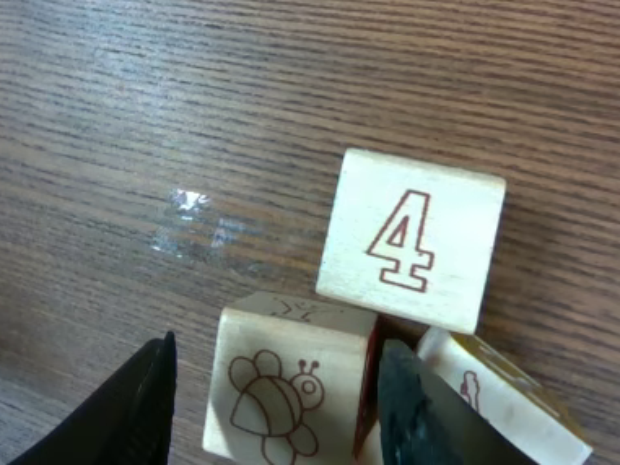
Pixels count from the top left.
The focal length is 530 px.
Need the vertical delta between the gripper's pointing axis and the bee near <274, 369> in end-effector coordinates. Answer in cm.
down by 0.7 centimeters
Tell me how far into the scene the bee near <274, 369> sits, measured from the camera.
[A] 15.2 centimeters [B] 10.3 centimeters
B
